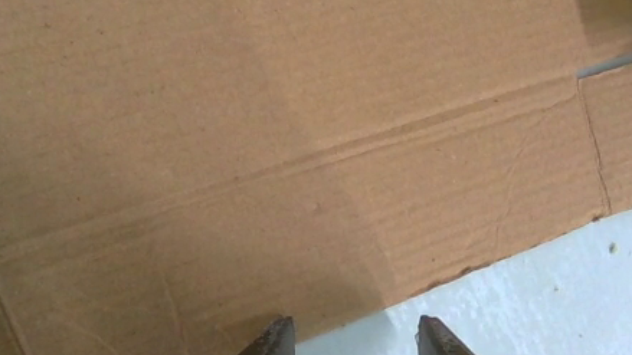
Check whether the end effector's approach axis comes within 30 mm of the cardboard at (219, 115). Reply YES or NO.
NO
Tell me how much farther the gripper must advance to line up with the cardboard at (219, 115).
3.5 cm
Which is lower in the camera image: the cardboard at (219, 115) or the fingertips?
the fingertips
